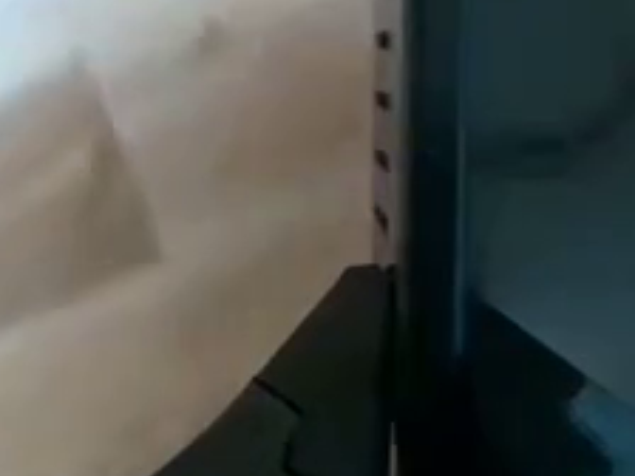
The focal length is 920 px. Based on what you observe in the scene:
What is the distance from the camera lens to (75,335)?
0.17 m

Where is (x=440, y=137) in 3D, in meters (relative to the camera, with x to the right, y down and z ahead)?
(0.011, -0.009, 0.081)

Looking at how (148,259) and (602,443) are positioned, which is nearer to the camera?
(602,443)

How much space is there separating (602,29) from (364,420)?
13.2 cm

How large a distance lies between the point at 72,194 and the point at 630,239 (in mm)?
109

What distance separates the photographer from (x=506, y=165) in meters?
0.18

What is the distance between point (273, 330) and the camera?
0.18 meters

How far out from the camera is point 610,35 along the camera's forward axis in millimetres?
178

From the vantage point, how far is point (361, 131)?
181mm

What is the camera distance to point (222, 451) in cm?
6.5

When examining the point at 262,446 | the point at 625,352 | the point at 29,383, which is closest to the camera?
the point at 262,446

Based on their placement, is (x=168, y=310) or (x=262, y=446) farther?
(x=168, y=310)

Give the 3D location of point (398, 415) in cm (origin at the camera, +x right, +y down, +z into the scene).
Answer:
(0.7, 1.6, 8.7)

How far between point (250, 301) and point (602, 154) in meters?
0.07

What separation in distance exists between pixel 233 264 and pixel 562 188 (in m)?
0.07

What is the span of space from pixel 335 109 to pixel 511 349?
0.341ft

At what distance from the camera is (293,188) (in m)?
0.18

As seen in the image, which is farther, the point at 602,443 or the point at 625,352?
the point at 625,352

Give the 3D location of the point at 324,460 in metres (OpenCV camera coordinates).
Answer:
(0.000, 0.015, 0.064)

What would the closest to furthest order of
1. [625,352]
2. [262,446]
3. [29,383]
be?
[262,446], [29,383], [625,352]

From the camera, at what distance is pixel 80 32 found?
16.5 cm

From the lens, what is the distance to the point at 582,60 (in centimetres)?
17.8

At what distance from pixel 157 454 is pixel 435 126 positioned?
0.11 metres
